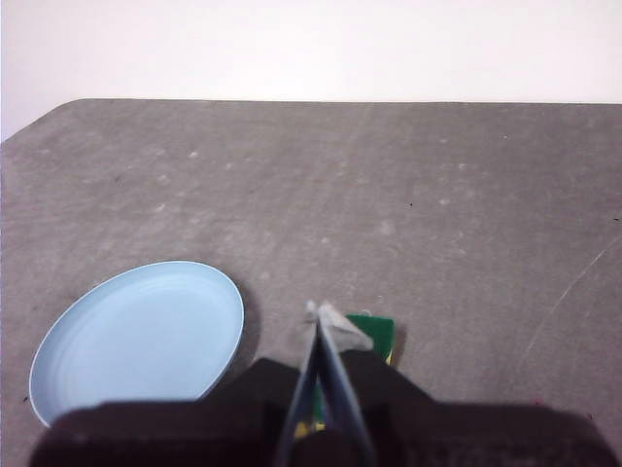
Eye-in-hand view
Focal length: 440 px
Looking at this photo, what's the depth of the plate @ x=141, y=336 (centimetres)? Leave out the unit.
Answer: 44.5
Which one's further back, point x=151, y=222 or point x=286, y=389?
Answer: point x=151, y=222
How far are the plate @ x=141, y=336 and point x=20, y=25 from each other (centimetres)? Leave out the unit.
Answer: 80.4
In the actual world, point x=302, y=305 is how far from point x=224, y=207 (centimetres)? Leave out the unit.
Answer: 21.5
So how far is point x=327, y=161 from point x=553, y=366 (centimetres)? Leave out the unit.
Answer: 40.5
Point x=151, y=222 is how far from point x=286, y=389 (centimetres)? Leave out the unit.
Answer: 55.8
Is point x=20, y=25 nearer to the point the photo was taken from than point x=553, y=366?
Answer: no
